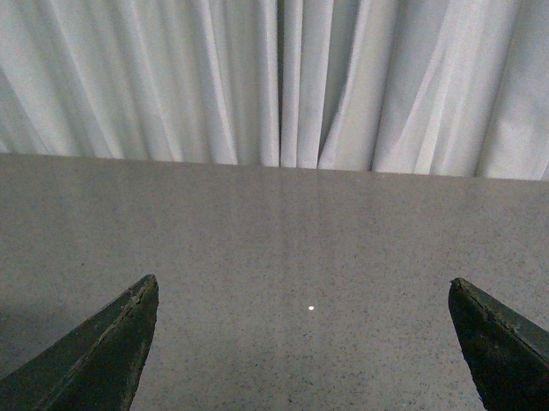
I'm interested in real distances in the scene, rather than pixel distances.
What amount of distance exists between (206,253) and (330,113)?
0.33m

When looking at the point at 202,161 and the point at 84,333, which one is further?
the point at 202,161

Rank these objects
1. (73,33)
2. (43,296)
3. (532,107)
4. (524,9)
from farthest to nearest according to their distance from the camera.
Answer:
(73,33)
(532,107)
(524,9)
(43,296)

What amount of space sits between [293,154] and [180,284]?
0.35 m

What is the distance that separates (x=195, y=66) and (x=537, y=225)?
615mm

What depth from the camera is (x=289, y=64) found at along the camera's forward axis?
1.888ft

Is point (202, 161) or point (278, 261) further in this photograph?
point (202, 161)

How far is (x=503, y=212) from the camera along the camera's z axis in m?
0.54

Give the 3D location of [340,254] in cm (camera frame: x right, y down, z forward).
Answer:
(8.8, 6.6, 46.7)

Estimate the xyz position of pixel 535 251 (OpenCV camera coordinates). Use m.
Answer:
(0.346, 0.061, 0.460)

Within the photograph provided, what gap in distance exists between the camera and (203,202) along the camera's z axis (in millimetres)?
594

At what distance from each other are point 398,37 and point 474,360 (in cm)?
55.1

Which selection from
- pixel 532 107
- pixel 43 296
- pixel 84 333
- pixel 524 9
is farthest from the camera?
pixel 532 107

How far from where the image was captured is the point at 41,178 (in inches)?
27.13

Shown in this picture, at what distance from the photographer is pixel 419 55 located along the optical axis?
0.52m

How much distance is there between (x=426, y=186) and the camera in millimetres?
620

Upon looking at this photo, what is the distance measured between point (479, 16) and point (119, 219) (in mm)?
617

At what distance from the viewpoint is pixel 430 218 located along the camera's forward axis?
532 mm

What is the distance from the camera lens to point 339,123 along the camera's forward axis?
0.62 metres

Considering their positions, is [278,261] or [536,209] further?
[536,209]

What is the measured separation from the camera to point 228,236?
0.51 meters

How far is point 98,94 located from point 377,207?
577mm

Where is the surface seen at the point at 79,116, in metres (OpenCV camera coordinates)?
(-0.406, -0.186, 0.728)
